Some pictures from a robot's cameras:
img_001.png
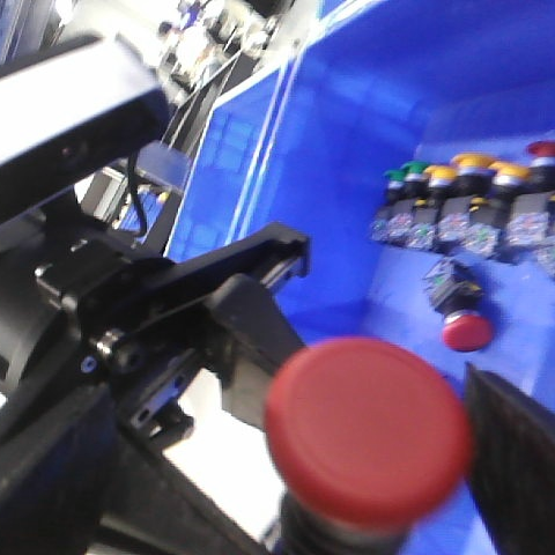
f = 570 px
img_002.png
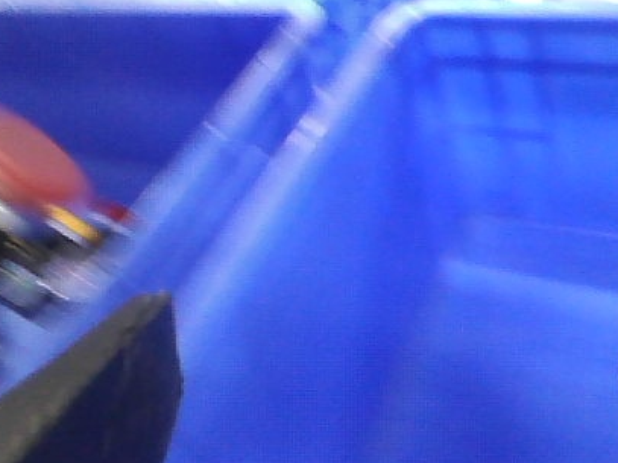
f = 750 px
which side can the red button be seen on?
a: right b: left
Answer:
b
